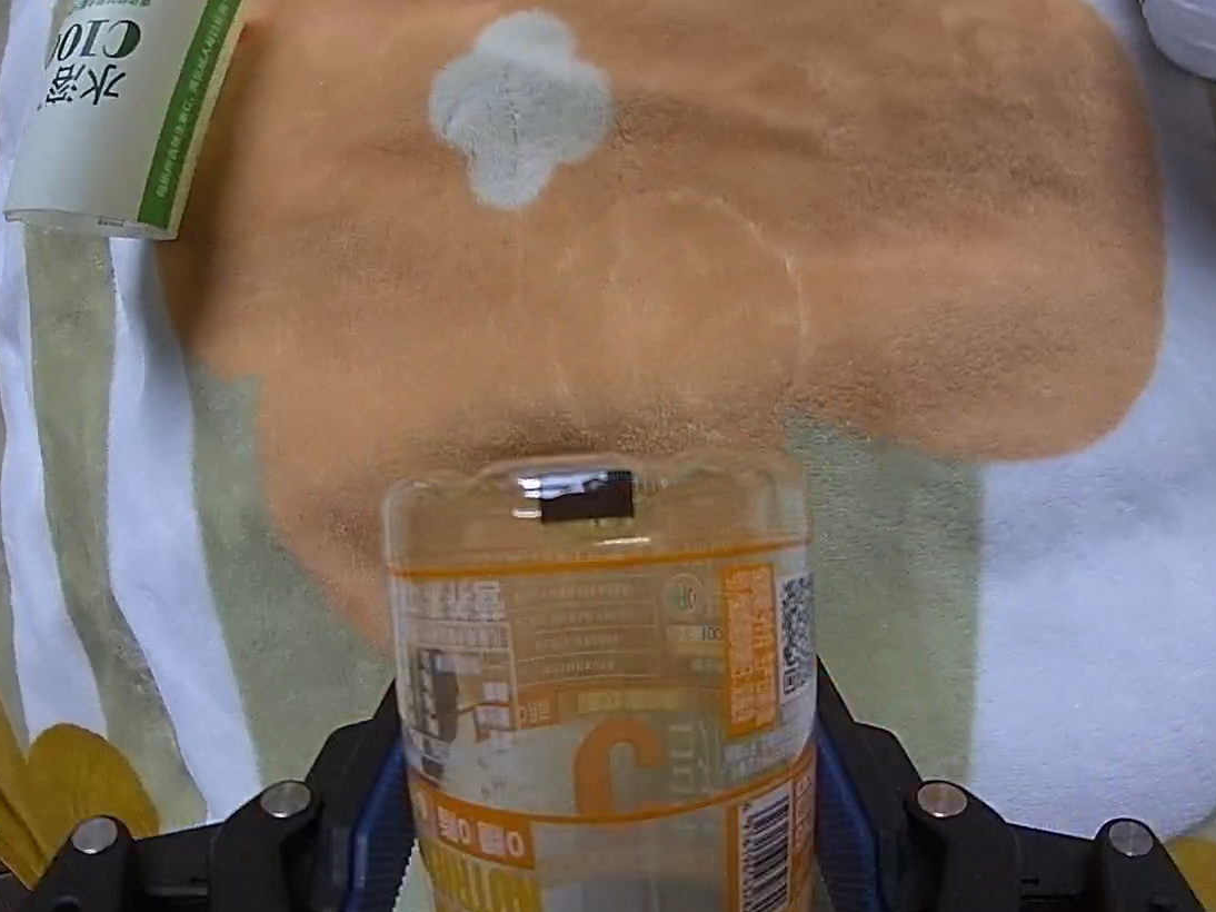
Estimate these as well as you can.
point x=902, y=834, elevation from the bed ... 3 in
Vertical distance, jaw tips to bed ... 1 in
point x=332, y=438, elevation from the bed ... 0 in
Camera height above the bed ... 5 in
